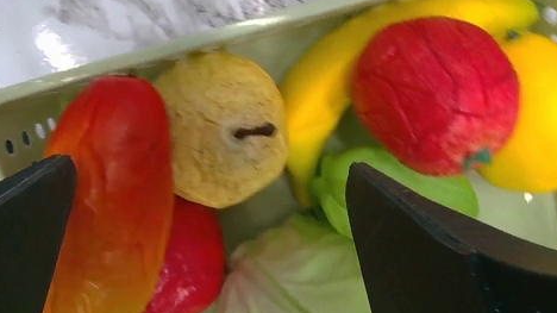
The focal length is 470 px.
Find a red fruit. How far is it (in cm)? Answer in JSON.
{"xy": [432, 83], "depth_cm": 17.8}
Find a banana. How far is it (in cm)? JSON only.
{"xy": [313, 87], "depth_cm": 23.0}
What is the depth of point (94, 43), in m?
0.255
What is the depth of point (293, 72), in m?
0.244
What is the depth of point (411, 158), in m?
0.193
